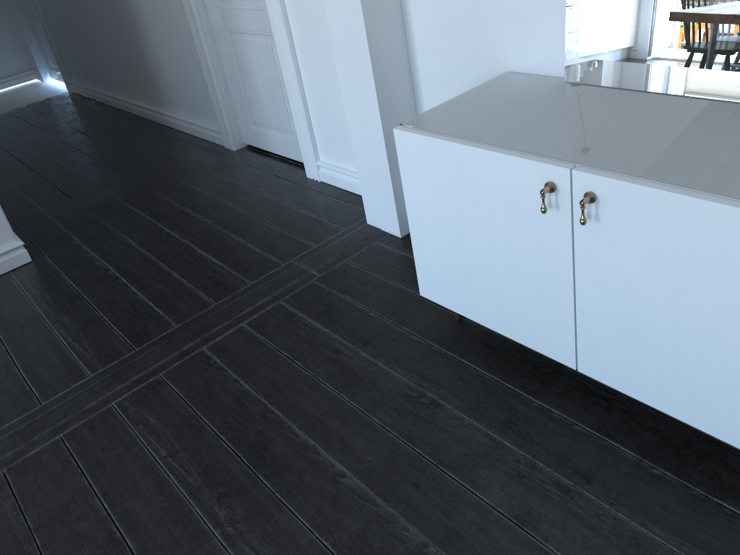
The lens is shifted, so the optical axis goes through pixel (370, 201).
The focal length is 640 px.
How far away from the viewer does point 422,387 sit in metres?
1.95

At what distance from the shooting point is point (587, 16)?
1852 millimetres

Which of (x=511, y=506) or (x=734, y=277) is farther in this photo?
(x=511, y=506)

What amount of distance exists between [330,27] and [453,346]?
1.31 m

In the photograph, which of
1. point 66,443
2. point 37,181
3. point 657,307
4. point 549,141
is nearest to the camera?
point 657,307

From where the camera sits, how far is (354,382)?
2.02 meters

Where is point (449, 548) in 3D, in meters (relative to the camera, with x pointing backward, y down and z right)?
(-1.48, 0.81, 0.19)

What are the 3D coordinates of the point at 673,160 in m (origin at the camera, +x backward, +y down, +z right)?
(-8.05, -0.52, 3.83)

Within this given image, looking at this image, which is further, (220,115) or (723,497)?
(220,115)

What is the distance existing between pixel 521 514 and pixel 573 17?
137 cm

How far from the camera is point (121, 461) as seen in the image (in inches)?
74.4

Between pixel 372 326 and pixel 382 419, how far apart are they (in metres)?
0.44

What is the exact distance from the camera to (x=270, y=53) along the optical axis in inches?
134

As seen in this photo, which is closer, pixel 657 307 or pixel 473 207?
pixel 657 307

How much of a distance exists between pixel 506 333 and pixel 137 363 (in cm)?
132

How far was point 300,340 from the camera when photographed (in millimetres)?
2256

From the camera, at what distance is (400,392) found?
1.95 meters

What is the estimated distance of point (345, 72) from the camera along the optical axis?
256cm

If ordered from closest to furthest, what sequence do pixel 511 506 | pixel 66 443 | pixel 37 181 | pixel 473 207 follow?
pixel 511 506 < pixel 473 207 < pixel 66 443 < pixel 37 181

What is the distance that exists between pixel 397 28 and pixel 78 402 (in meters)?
1.76

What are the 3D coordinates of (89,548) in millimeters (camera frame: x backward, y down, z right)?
(-1640, 895, -724)

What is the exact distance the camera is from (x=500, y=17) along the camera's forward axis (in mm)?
2128

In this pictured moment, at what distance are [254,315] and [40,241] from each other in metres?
1.62
